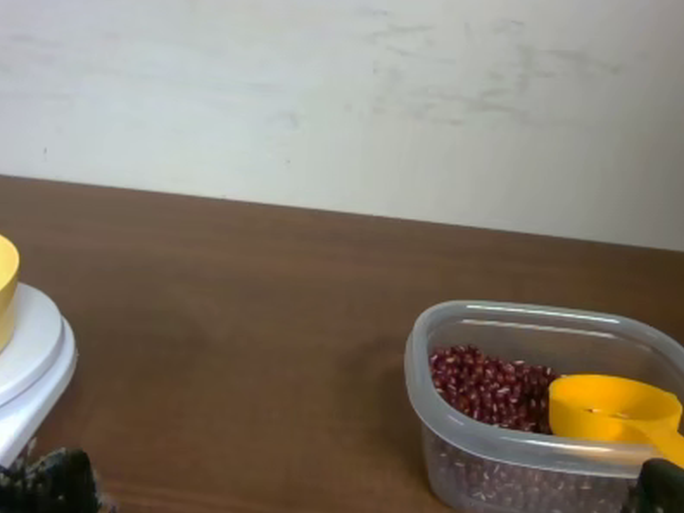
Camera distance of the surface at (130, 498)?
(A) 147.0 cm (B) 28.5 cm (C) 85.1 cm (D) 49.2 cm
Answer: (B) 28.5 cm
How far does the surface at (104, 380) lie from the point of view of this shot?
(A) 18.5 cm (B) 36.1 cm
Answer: (B) 36.1 cm
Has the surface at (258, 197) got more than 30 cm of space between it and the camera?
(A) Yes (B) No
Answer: (A) Yes
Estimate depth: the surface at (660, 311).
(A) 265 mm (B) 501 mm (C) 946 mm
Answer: (B) 501 mm
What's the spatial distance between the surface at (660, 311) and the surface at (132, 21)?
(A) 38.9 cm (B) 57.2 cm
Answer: (B) 57.2 cm
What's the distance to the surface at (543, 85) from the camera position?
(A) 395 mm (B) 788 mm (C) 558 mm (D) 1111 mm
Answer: (C) 558 mm
